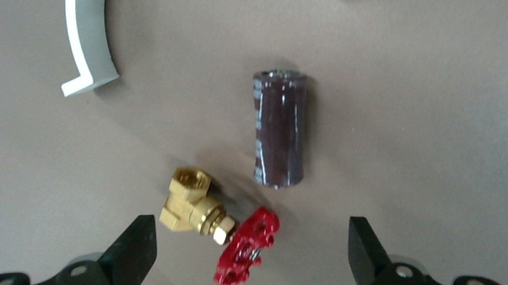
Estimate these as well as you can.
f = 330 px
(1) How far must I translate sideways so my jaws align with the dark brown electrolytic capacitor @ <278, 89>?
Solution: right by 1.3 centimetres
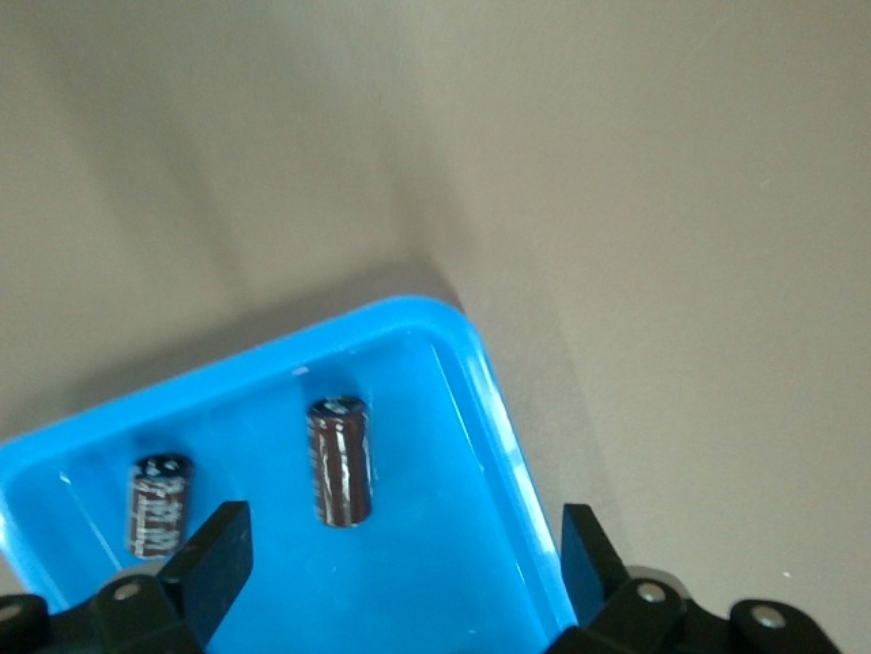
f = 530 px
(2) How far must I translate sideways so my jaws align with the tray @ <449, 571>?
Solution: right by 1.6 centimetres
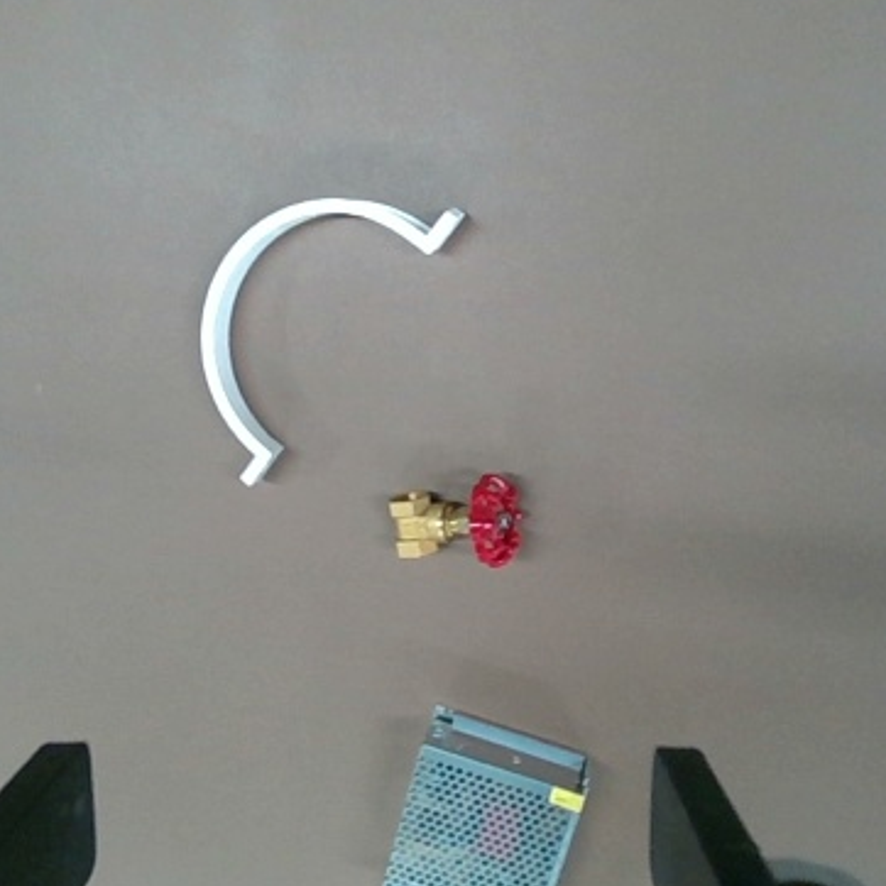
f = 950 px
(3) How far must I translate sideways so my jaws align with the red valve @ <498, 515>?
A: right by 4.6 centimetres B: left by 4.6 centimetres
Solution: A
